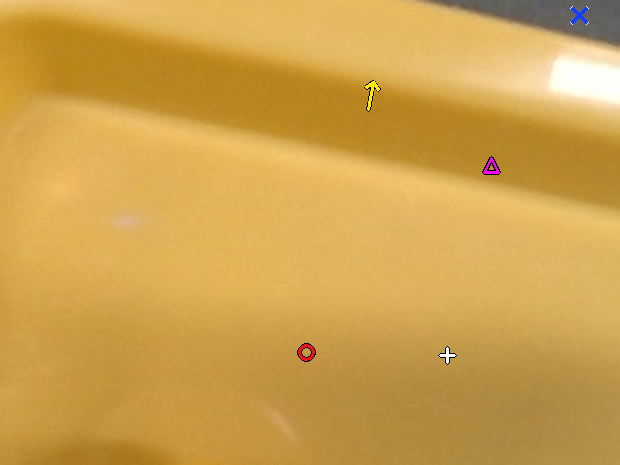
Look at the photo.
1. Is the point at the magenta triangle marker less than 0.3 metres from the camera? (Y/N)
Y.
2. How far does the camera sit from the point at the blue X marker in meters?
0.182
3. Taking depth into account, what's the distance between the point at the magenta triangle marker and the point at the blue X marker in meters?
0.036
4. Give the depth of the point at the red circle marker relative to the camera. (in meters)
0.173
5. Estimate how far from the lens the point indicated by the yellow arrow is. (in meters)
0.153
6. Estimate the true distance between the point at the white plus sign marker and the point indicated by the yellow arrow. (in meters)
0.057
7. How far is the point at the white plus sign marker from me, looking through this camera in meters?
0.178
